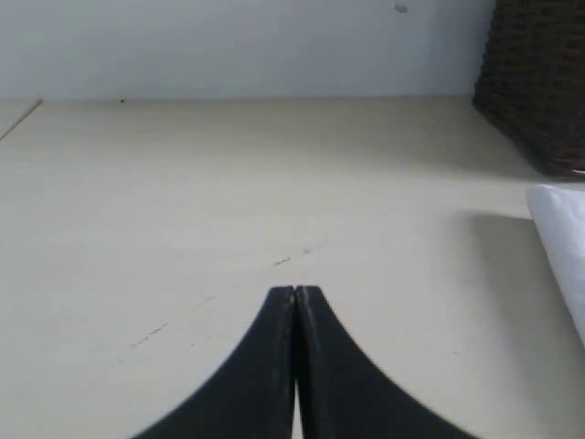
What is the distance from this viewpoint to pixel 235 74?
2.125 ft

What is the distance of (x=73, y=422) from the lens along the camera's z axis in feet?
0.887

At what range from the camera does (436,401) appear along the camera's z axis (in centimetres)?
28.0

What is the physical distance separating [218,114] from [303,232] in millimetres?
280

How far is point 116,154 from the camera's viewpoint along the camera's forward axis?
533 mm

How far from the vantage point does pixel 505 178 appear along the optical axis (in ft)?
1.594

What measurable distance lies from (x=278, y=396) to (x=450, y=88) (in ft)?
2.210

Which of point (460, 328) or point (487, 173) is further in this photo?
point (487, 173)

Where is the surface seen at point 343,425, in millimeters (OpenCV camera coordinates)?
(7, 30, 60)

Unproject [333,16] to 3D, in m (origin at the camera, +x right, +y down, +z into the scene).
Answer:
(0.057, -0.244, 0.604)

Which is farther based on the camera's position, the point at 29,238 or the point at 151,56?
the point at 151,56

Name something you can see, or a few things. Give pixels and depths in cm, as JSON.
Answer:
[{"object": "T-shirt", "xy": [559, 239], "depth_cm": 34.8}]

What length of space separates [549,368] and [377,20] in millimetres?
472

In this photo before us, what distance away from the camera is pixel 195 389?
0.287 metres

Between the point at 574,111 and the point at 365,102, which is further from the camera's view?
the point at 365,102

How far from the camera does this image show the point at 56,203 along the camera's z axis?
0.451 meters

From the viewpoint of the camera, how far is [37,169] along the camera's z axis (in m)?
0.505

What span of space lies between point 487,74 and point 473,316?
15.38 inches
